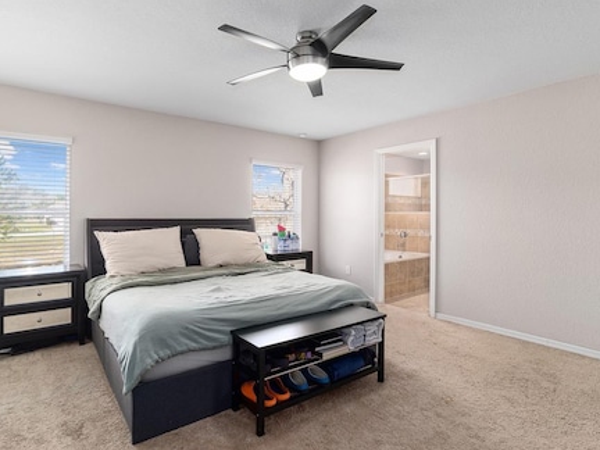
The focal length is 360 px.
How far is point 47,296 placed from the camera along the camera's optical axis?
3.12m

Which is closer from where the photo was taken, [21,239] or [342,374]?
[342,374]

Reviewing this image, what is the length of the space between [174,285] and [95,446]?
1.23 meters

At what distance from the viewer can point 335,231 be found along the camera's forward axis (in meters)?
5.58

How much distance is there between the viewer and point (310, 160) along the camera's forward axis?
5696 millimetres

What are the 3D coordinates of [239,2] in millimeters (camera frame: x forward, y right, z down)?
(2001, -348, -1275)

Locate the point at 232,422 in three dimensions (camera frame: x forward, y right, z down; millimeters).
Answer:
(2127, -400, 1159)

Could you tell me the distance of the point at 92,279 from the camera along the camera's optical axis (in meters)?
3.38

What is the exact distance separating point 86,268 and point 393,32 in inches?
135

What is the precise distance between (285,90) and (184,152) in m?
1.62

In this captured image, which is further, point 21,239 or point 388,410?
point 21,239

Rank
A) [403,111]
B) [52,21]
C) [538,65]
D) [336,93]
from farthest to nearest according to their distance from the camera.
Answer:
[403,111] > [336,93] > [538,65] > [52,21]

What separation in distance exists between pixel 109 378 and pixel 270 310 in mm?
1262

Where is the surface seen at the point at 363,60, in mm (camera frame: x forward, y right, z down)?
(2214, 389, -1026)

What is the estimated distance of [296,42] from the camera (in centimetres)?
236

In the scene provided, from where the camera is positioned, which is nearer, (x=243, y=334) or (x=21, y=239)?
(x=243, y=334)

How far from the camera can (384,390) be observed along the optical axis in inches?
99.8

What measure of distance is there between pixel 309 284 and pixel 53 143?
292cm

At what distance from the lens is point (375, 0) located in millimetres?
2005

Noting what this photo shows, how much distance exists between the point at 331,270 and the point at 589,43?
401 centimetres

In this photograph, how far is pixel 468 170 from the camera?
3993mm

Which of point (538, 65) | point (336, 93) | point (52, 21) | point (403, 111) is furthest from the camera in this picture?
point (403, 111)

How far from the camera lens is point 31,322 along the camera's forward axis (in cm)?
304
